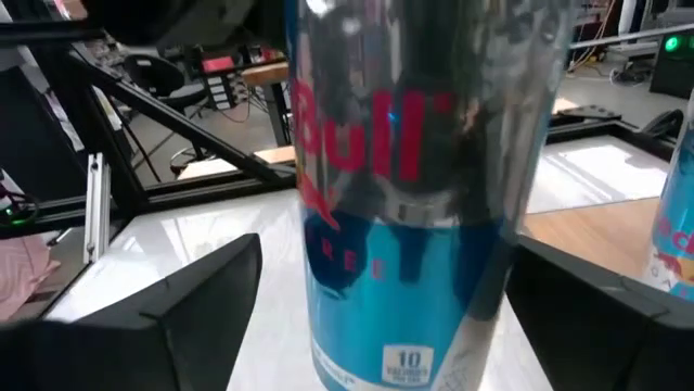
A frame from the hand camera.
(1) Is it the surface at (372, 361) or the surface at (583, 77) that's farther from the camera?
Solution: surface at (583, 77)
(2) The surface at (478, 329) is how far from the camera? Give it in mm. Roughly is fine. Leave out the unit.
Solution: 82
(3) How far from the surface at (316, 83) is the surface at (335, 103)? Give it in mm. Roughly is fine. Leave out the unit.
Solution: 6
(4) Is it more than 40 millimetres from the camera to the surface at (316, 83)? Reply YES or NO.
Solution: YES
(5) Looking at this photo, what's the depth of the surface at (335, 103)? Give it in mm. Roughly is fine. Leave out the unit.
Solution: 64
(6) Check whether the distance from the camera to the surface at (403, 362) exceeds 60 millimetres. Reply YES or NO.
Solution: YES
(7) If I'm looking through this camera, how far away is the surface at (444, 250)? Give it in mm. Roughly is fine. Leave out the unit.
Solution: 71
